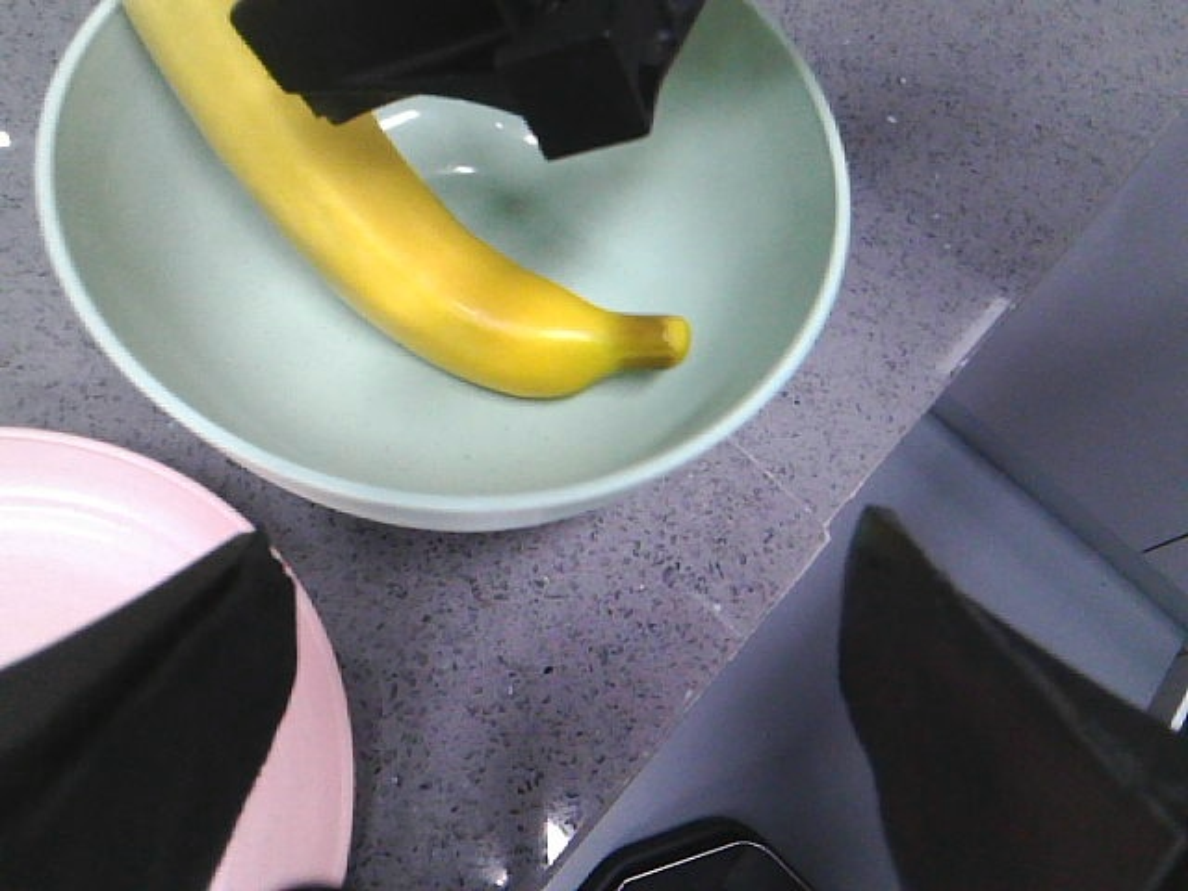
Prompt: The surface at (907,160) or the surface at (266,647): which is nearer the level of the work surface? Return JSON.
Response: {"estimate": "surface at (907,160)"}

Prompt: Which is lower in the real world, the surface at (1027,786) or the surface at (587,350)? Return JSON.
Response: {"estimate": "surface at (587,350)"}

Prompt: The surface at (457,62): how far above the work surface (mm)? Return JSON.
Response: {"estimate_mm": 137}

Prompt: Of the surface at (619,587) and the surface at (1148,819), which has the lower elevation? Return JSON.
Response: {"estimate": "surface at (619,587)"}

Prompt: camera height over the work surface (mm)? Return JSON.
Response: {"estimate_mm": 270}

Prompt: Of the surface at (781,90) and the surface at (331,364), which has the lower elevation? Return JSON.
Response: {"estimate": "surface at (331,364)"}

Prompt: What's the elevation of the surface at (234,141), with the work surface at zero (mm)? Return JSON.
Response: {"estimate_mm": 73}

